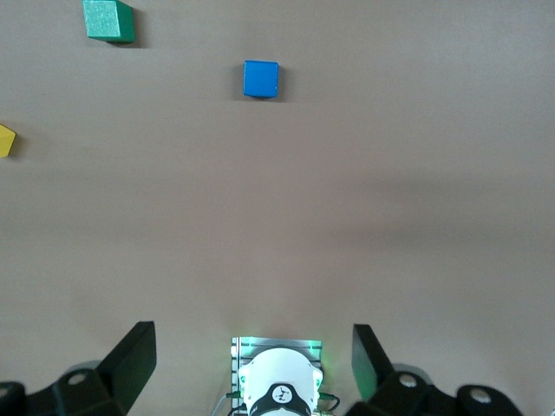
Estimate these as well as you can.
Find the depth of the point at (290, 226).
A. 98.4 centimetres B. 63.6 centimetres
B.
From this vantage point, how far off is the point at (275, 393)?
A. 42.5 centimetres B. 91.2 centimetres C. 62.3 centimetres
C.
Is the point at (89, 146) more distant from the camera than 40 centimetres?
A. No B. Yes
B.
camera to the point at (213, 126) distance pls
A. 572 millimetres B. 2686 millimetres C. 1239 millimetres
A.
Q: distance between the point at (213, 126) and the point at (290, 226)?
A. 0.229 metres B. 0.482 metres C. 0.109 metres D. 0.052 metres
A.
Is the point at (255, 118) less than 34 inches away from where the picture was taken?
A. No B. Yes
B.
